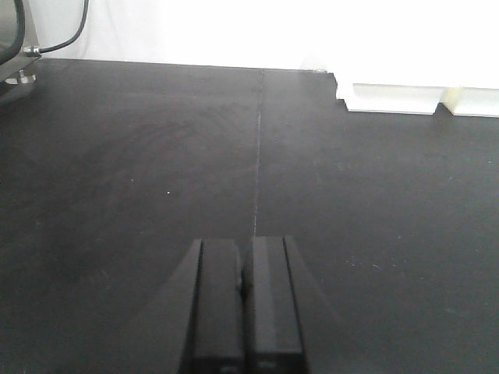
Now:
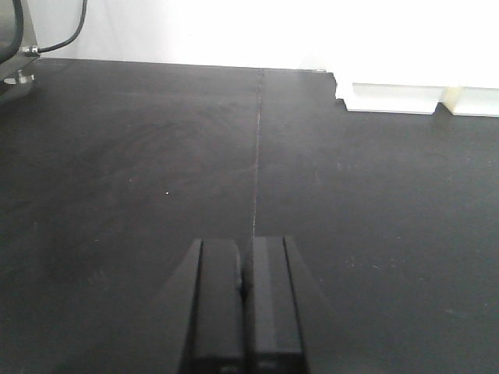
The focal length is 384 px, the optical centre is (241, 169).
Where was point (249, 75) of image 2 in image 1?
[249, 75]
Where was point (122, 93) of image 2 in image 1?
[124, 93]
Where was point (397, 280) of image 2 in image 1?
[397, 279]
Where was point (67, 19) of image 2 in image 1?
[68, 20]
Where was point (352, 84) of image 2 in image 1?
[353, 84]
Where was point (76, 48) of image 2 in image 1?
[78, 48]
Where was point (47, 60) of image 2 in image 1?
[48, 60]
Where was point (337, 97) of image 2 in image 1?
[337, 97]
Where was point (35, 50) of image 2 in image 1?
[36, 50]
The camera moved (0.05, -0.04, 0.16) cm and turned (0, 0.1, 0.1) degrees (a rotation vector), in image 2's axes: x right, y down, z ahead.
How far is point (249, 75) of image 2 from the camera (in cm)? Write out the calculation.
Match in image 1: (249, 75)
Lens distortion: small
Corrected for the turn = (249, 75) rotated by (0, -0.1, -0.1) degrees = (248, 75)
Shift in x = 248 − 249 = -1 px, too small to triangulate
Depth ≈ 73.1 cm
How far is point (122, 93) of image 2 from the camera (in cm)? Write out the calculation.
Match in image 1: (124, 93)
Lens distortion: small
Corrected for the turn = (124, 93) rotated by (0, -0.1, -0.1) degrees = (123, 93)
Shift in x = 123 − 122 = 1 px, too small to triangulate
Depth ≈ 63.6 cm
